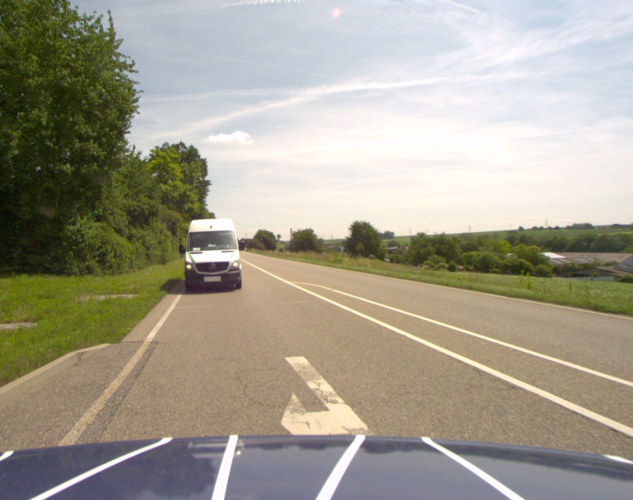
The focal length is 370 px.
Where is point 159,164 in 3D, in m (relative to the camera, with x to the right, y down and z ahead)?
(-22.77, -12.44, 50.49)

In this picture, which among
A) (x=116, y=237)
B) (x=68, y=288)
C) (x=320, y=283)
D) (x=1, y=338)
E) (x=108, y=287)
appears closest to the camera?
(x=1, y=338)

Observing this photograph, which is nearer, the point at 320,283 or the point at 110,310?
the point at 110,310

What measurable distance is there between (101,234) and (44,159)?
4125 mm

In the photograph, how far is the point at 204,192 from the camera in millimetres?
66674

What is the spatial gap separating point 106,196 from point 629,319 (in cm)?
2078

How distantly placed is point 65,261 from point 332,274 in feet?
42.8

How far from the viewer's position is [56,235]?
1372 cm

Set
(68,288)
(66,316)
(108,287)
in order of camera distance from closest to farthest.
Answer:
1. (66,316)
2. (68,288)
3. (108,287)

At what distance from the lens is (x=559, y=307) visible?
35.0 ft

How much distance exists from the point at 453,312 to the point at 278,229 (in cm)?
4126

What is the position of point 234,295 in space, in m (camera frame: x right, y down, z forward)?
(-2.77, 1.47, 12.02)

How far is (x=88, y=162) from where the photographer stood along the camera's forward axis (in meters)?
14.2

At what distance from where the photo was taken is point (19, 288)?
10.1 meters

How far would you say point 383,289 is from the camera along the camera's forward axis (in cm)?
1391

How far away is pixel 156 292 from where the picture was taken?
12.2m

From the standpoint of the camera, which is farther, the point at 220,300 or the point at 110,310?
the point at 220,300

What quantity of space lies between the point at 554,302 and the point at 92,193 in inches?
686

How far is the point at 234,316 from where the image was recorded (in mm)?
8612

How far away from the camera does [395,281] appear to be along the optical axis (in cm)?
1689

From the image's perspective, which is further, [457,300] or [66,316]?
[457,300]

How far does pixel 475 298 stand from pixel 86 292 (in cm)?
1248

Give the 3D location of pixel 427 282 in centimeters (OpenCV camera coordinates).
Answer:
(408, 126, 1603)
